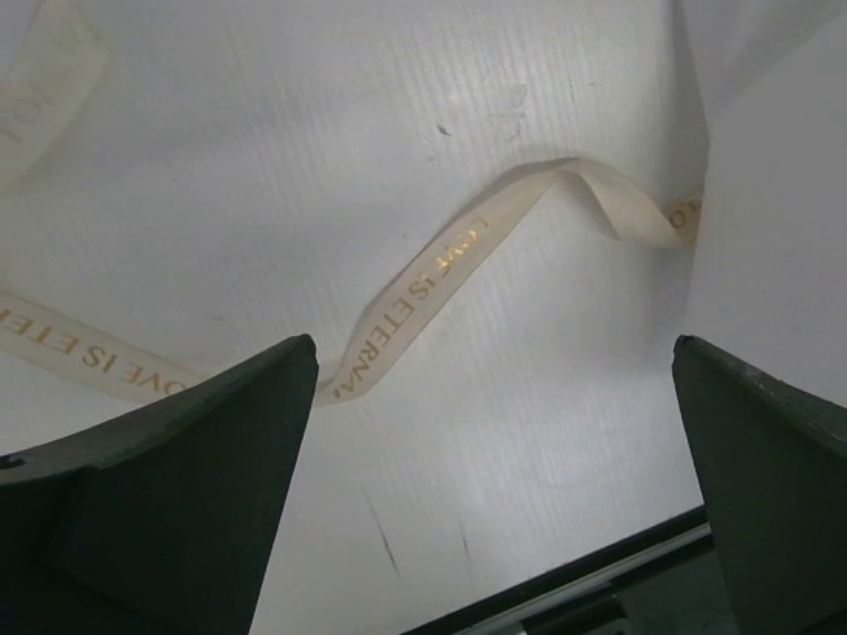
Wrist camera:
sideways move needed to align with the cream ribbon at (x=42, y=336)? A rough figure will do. 18 cm to the left
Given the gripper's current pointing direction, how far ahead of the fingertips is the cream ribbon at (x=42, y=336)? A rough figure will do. 6 cm
